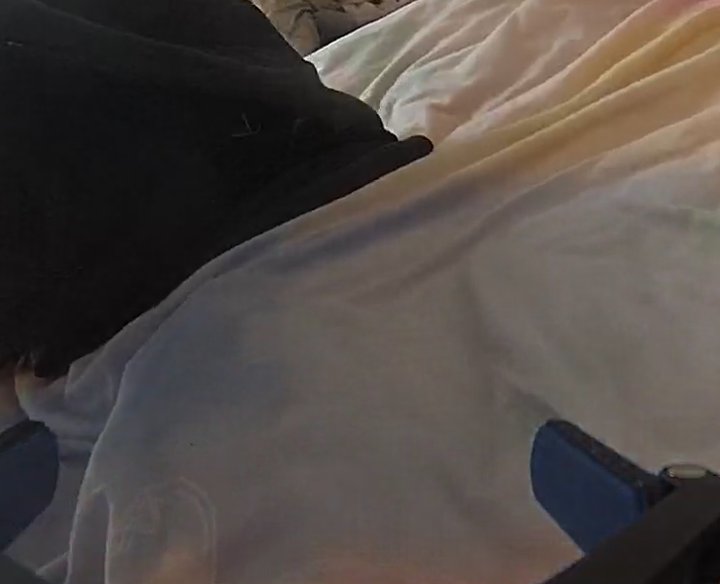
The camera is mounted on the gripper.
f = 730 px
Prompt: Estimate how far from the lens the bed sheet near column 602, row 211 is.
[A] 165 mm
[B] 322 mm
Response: B

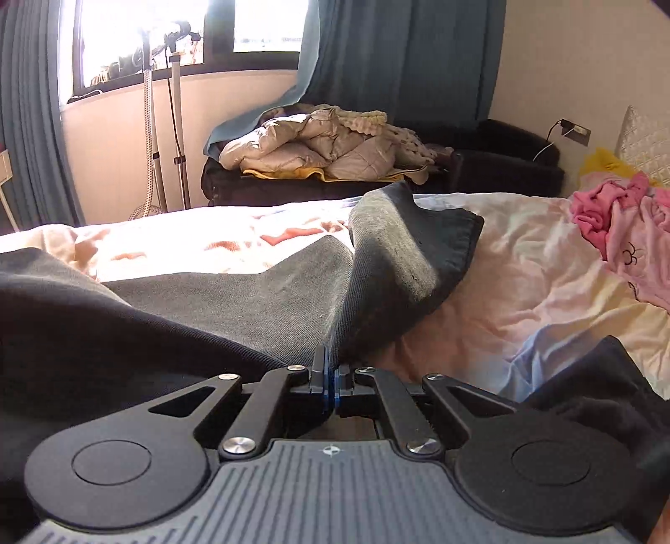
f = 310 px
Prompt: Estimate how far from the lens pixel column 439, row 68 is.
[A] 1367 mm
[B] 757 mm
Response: A

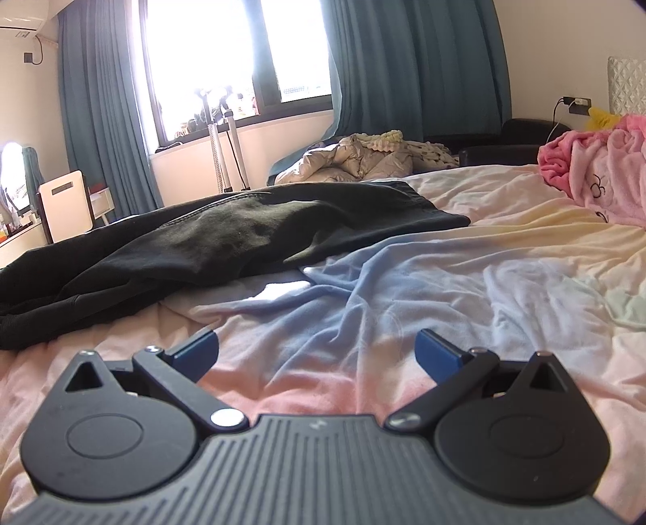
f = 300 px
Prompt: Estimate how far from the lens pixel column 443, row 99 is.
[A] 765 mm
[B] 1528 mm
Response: B

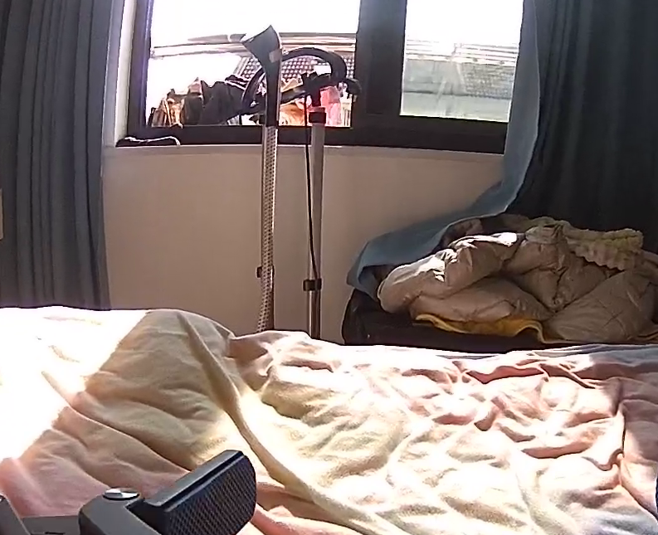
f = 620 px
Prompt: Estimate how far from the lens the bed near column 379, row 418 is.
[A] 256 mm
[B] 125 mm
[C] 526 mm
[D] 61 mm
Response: C

